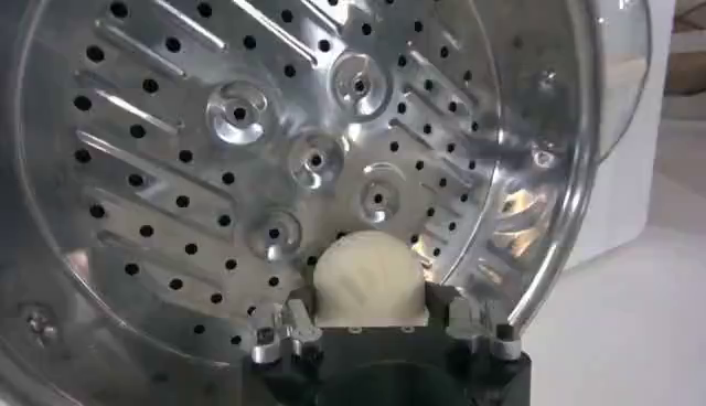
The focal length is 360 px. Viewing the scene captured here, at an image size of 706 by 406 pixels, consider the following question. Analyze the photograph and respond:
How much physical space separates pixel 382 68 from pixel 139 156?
144 millimetres

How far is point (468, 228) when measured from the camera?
279mm

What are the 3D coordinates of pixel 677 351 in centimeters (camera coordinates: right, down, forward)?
(36.1, 16.0, 39.8)

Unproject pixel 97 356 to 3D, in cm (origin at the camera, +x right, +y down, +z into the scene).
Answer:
(-12.6, 7.3, 17.4)

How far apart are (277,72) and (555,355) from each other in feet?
1.44

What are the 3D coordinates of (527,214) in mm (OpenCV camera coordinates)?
(117, 4, 244)

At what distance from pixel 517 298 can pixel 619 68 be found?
1.252 feet

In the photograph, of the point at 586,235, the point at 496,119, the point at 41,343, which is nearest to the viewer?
the point at 41,343

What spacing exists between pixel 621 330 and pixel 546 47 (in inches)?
15.86

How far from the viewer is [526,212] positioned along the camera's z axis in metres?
0.24

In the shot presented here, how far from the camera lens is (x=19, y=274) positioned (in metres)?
0.16

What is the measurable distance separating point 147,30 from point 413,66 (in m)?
0.15

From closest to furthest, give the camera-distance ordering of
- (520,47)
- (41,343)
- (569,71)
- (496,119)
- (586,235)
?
(41,343)
(569,71)
(520,47)
(496,119)
(586,235)

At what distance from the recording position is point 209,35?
0.582 feet

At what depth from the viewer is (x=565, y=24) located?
188mm

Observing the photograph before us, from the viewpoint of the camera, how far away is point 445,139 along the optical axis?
0.25 m

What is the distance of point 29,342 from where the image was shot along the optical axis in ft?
0.49

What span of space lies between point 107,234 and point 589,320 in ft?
1.76

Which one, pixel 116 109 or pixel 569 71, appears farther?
pixel 569 71

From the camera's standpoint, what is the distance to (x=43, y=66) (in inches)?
6.00

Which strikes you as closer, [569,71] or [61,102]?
[61,102]

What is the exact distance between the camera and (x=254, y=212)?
0.21 metres
